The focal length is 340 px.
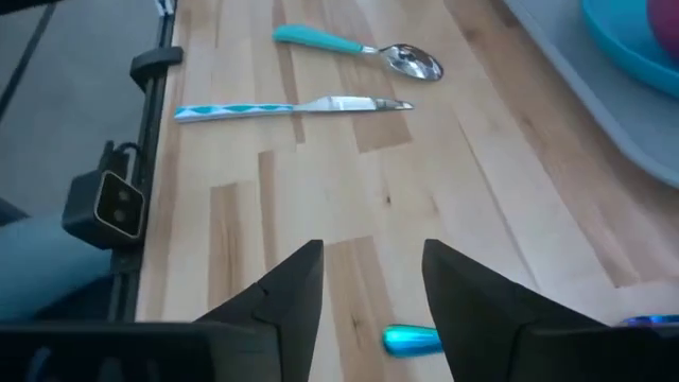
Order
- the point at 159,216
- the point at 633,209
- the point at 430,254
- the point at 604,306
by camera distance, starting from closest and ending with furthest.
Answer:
the point at 430,254 < the point at 604,306 < the point at 633,209 < the point at 159,216

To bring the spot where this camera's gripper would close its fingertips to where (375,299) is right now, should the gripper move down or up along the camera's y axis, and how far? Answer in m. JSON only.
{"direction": "down", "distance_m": 0.052}

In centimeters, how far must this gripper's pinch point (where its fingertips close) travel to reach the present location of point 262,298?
5.0

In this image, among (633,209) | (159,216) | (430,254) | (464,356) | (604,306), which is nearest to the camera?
(464,356)

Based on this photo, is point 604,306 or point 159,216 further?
point 159,216

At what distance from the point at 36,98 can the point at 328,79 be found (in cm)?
204.5

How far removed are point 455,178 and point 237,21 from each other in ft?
1.065

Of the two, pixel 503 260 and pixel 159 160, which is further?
pixel 159 160

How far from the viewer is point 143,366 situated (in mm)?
36

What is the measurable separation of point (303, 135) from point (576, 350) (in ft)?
0.916

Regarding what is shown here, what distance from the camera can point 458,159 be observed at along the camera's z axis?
0.273 meters

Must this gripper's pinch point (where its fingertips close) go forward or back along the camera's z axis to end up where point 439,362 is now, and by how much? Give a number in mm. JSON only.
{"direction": "forward", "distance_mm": 96}

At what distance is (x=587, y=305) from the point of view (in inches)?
8.22

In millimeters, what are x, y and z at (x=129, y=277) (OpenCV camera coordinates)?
(-160, 64, 261)

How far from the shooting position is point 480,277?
7.8cm

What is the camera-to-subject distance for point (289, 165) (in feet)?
0.963

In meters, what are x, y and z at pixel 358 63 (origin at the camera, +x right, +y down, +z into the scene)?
(0.019, -0.131, 0.345)

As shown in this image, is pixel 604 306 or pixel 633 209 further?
pixel 633 209

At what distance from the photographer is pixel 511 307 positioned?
64 mm

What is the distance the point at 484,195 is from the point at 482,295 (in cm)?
20.2

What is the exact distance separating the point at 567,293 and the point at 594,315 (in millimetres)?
18

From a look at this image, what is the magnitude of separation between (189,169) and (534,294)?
29.7 centimetres

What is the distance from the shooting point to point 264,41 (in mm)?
385

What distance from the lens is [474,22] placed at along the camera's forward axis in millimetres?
352

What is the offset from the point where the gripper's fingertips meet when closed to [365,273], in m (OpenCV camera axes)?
(0.007, 0.036, 0.129)

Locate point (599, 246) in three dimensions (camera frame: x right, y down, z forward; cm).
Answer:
(17.2, 3.5, 22.5)

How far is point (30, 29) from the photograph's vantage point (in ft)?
6.680
